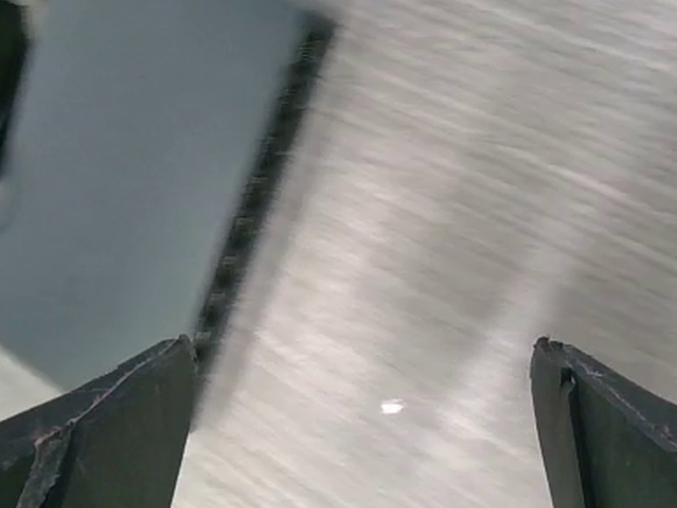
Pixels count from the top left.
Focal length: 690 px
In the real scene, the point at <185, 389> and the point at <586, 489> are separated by 8 cm, point to point.
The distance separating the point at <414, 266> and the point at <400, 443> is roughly 6 cm.
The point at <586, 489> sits 11 cm from the camera.
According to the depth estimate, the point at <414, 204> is 22 cm from the camera.
